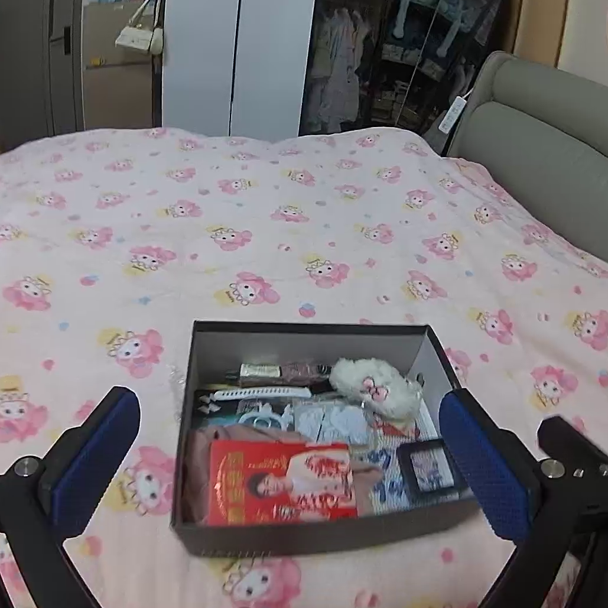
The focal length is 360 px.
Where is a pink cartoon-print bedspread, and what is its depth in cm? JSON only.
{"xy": [230, 233], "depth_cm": 72.3}
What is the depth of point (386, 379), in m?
0.40
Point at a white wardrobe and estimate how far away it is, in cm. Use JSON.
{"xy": [241, 20], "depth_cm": 146.2}
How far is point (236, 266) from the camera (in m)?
0.65
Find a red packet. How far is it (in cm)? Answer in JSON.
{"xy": [277, 484], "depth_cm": 30.5}
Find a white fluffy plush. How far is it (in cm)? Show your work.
Location: (374, 380)
Endpoints: (366, 407), (390, 364)
Size in the image = √((390 - 366)² + (407 - 364)²) = 49 px
Physical size ≈ 5.7 cm
Distance = focal length · physical size / size in the image = 360 · 5.7 / 49 = 41.9 cm
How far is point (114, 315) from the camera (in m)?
0.51
